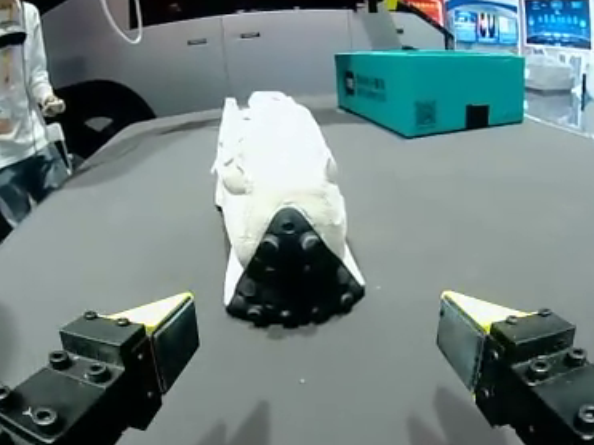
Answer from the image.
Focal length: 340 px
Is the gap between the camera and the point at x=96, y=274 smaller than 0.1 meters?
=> No
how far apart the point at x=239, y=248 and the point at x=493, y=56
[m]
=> 0.57
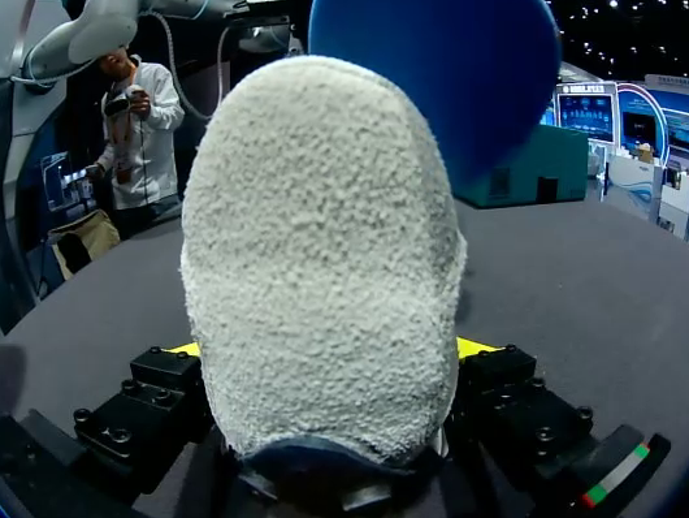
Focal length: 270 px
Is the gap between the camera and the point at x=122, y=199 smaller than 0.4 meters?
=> No
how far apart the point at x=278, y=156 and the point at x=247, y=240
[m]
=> 0.02
